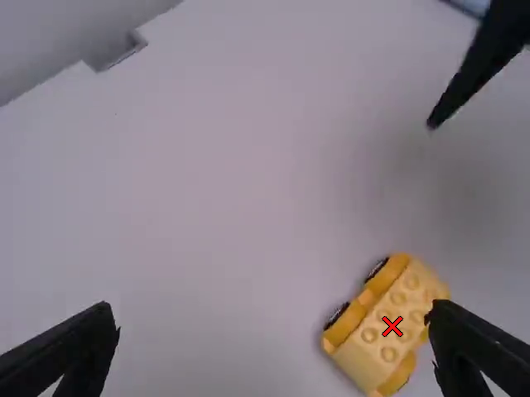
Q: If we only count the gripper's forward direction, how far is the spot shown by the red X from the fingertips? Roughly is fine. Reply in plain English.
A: Approximately 3 in.
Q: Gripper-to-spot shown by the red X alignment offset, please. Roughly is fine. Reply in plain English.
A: It needs 3 in to the right and 4 in down.
